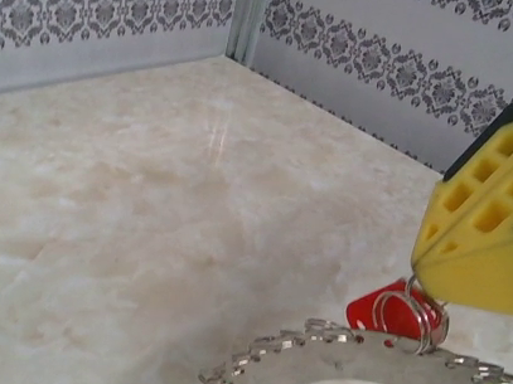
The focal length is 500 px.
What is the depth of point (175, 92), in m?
0.675
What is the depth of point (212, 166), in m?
0.544
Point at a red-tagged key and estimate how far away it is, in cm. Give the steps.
Location: (374, 306)
Edge pixels: (363, 297), (447, 323)
Size in pixels = √((447 − 363)² + (323 − 297)²) = 88 px
Actual size ≈ 3.2 cm
Depth = focal length × actual size / size in pixels = 500 × 3.2 / 88 = 18.2 cm
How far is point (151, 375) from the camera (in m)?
0.324
